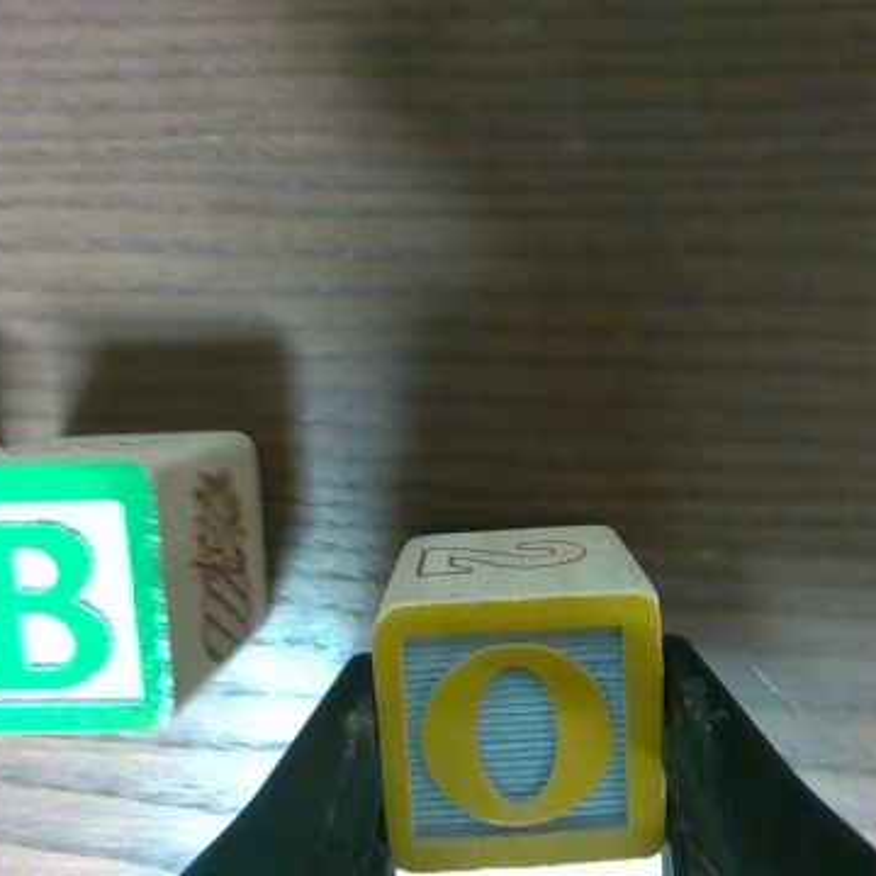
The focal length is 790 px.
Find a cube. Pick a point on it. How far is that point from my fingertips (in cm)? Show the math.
Where the fingertips would meet: pixel (499, 724), depth ~ 9.5 cm
Cube: pixel (517, 629), depth ~ 8.0 cm
Forward = object depth - fingertip depth = 8.0 - 9.5 = -1.5 cm
Right of the fingertips ~ 0.2 cm
Down from the fingertips ~ -1.5 cm
Distance = sqrt(forward**2 + right**2 + down**2) = sqrt((-1.5)**2 + 0.2**2 + (-1.5)**2) = 2.1 cm
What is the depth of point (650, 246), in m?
0.107
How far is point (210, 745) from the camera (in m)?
0.118
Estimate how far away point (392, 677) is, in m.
0.080
